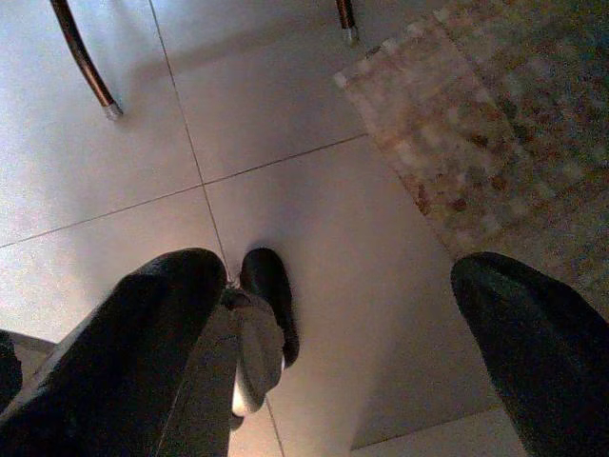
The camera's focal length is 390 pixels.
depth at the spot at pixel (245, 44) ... 624 mm
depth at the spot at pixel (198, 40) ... 625 mm
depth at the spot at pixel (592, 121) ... 621 mm
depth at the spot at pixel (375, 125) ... 630 mm
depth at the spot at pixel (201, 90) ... 625 mm
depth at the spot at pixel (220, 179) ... 624 mm
